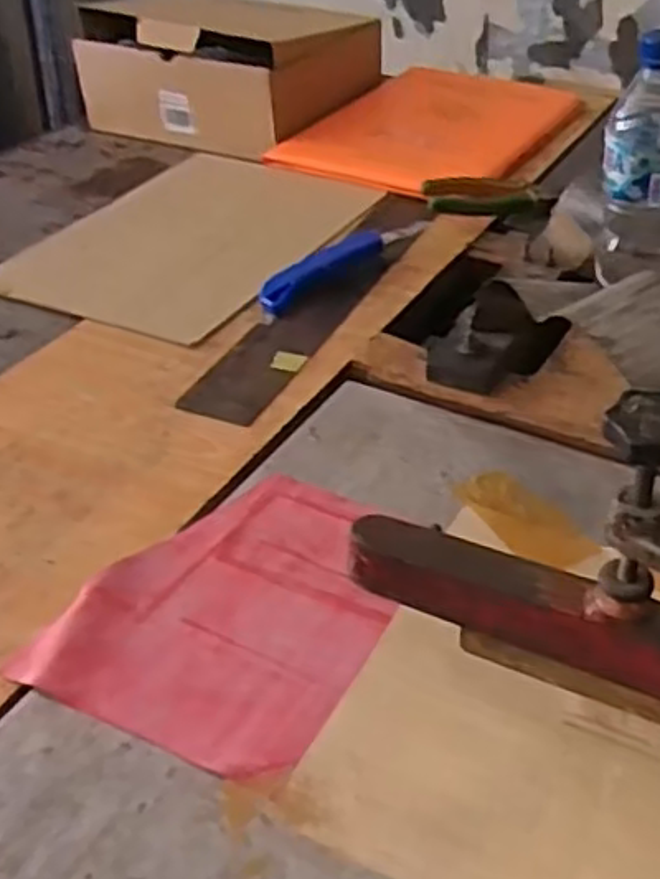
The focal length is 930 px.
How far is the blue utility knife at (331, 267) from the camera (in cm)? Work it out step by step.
Edges: (265, 316), (428, 220)
Real size parallel to the image plane ≈ 16.6 cm
Size in the image = sqrt((428 - 265)^2 + (316 - 220)^2) = 189 px
Depth = focal length * real size / size in the image = 930 * 16.6 / 189 = 81.7 cm
